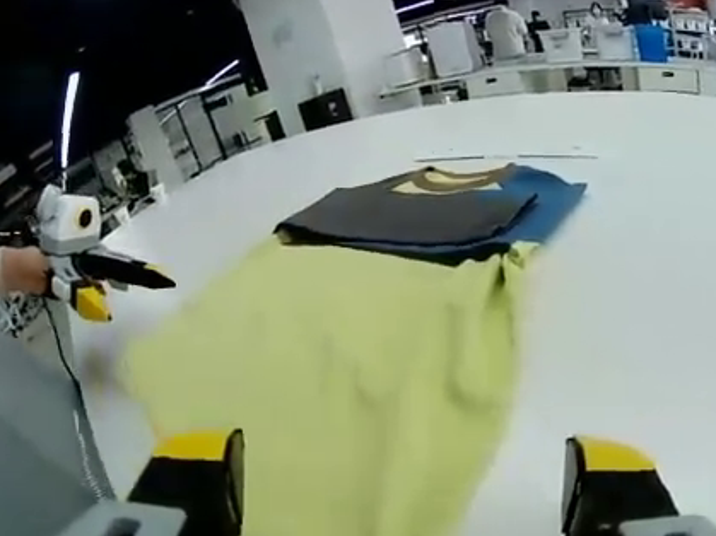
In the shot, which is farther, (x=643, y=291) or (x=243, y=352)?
(x=243, y=352)

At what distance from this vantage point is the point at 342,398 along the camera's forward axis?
0.658 ft

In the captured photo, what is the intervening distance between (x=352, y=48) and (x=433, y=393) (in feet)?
10.229

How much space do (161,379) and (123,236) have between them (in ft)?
3.618

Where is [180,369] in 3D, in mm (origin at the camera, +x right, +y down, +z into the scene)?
(-159, 88, 282)

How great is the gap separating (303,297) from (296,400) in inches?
4.55

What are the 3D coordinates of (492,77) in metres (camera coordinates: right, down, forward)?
(0.867, -1.279, 2.033)

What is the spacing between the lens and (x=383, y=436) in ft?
0.551

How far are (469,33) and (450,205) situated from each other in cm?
243.8

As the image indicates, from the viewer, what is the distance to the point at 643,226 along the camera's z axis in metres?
0.229

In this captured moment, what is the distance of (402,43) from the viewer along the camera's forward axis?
3049mm

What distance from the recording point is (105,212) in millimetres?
4348

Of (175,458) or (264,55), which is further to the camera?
(264,55)

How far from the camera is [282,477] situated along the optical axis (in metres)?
0.164

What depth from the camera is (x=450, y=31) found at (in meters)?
2.064

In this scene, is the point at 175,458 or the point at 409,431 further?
the point at 409,431

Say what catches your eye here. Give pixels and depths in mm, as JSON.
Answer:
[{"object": "wide white square pillar", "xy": [311, 24], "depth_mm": 2515}]

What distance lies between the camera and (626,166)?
1.078ft
